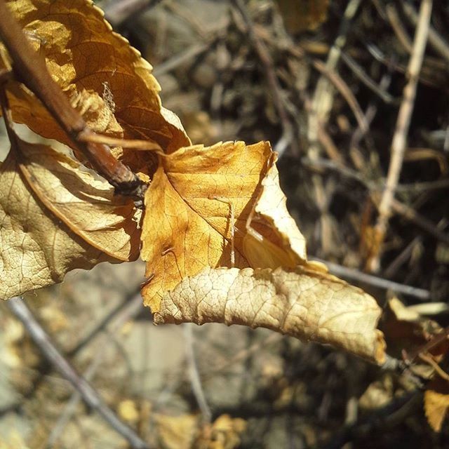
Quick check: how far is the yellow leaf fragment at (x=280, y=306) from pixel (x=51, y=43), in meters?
0.070
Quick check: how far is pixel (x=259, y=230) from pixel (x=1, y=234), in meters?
0.054
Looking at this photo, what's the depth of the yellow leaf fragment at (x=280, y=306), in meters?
0.141
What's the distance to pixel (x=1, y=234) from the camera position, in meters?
0.149
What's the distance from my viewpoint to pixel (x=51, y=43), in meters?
0.143
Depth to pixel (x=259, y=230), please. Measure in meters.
0.146
